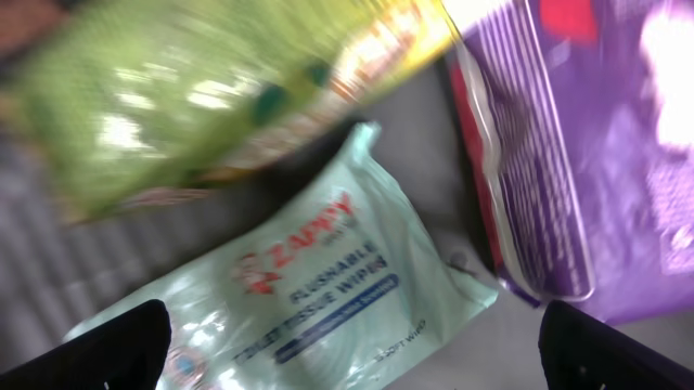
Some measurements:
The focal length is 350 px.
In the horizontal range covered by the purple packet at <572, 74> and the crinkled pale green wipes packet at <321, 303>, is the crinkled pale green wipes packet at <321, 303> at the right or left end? left
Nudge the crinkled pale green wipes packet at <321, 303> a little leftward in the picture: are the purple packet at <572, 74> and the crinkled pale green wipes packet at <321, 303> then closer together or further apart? further apart
